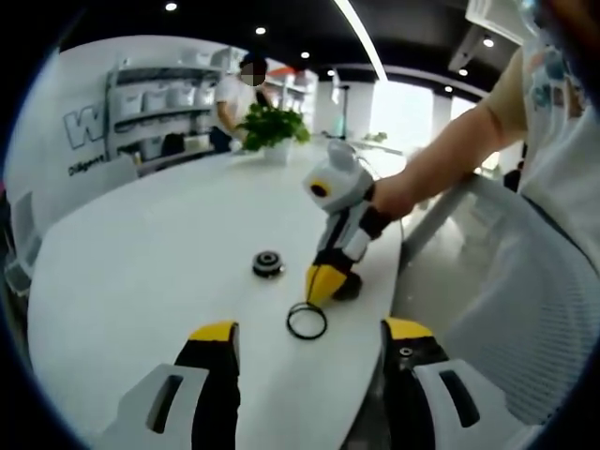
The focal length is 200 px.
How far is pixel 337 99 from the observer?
1860mm

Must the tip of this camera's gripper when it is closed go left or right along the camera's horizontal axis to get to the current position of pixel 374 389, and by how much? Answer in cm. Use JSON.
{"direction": "right", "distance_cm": 6.6}

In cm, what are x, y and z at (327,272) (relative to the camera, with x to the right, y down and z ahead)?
(2.2, 4.4, 20.8)

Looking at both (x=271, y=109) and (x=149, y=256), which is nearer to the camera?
(x=149, y=256)

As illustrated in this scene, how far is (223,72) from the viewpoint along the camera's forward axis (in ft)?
5.66

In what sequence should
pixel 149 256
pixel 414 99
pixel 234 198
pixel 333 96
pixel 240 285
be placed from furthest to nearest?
pixel 414 99, pixel 333 96, pixel 234 198, pixel 149 256, pixel 240 285

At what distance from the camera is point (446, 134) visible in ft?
0.73

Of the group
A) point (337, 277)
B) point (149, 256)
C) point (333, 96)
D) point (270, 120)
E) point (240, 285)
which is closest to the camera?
point (337, 277)

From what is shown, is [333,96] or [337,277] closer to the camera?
[337,277]

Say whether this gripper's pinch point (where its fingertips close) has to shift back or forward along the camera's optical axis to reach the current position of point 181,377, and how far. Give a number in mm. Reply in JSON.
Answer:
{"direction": "back", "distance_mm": 67}

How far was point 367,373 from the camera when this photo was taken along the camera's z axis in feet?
0.50

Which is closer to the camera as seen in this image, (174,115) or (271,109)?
(271,109)

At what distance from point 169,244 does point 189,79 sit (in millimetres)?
2817

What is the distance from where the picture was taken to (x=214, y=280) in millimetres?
250

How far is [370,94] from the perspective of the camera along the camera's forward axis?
13.325 feet

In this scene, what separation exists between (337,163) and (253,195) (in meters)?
0.36

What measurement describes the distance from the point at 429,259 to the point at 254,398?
0.32 m

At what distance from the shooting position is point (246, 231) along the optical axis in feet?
1.20

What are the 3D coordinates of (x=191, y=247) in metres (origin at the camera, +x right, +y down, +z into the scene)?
(-0.201, 0.030, 0.308)

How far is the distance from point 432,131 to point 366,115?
1.79 meters

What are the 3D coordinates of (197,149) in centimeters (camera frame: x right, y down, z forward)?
(-131.1, -97.8, 199.8)

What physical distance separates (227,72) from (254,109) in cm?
192.2

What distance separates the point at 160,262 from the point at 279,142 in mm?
753

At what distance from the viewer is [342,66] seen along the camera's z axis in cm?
360.7

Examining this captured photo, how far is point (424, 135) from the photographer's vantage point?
3.98 metres

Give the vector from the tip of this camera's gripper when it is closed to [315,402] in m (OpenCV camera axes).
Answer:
(0.004, 0.092, 0.011)

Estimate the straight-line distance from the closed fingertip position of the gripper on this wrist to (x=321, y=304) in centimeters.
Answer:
12.0
